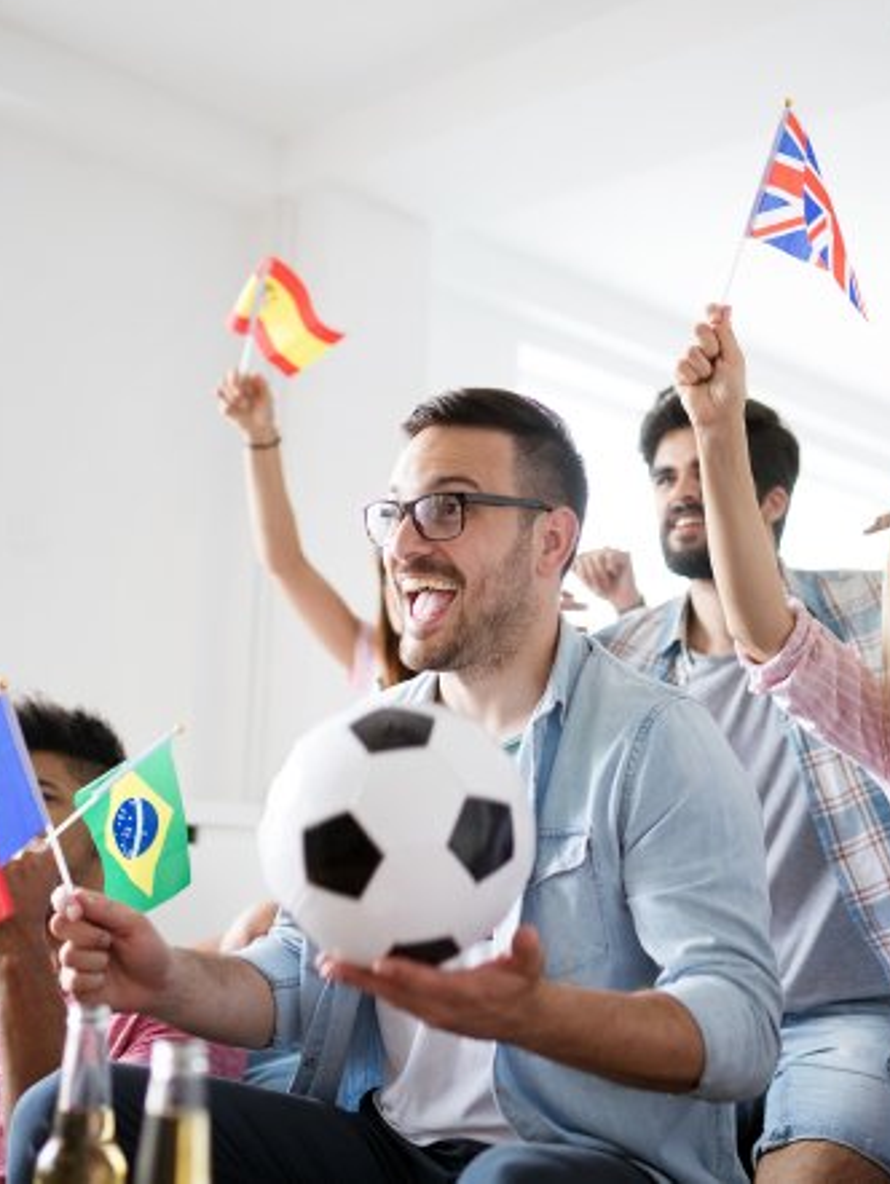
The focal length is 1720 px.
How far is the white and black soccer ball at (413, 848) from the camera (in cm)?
139.8
